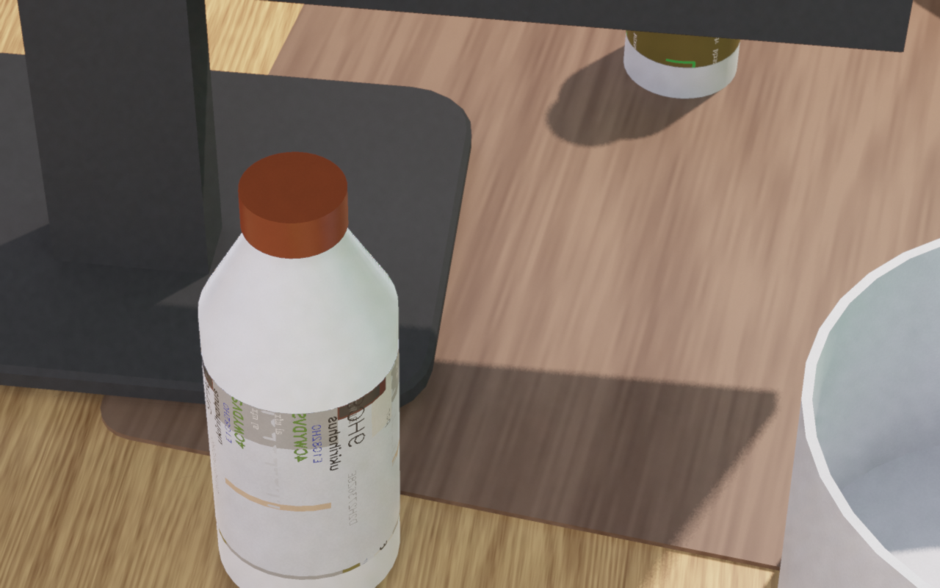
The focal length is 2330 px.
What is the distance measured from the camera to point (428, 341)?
793mm

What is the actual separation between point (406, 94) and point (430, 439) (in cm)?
17.1

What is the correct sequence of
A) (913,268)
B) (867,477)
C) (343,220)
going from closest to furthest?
(343,220) < (913,268) < (867,477)

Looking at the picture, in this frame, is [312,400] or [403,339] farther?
[403,339]

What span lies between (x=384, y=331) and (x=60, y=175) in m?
0.18

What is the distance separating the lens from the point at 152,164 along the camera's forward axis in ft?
2.57

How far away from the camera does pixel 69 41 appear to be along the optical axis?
2.464 feet

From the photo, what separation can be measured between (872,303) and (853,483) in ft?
0.27

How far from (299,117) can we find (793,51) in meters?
0.20

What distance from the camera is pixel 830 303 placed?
824 millimetres

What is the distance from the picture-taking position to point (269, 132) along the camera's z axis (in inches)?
34.33

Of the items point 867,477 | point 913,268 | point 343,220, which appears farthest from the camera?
point 867,477

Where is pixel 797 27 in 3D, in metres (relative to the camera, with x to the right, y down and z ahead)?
(0.105, -0.085, 0.748)

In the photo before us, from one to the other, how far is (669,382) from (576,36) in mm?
195

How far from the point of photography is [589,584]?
0.73 m

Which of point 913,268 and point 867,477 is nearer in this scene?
point 913,268

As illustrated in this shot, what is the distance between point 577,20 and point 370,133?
14.1cm

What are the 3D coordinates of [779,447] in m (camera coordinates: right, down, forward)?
(0.103, 0.051, 0.774)

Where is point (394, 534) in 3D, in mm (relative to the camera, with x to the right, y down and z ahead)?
(-23, 75, 727)

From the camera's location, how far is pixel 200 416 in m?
0.78

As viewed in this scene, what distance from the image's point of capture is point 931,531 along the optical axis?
743 mm

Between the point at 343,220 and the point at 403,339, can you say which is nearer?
the point at 343,220

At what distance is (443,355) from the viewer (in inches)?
31.59
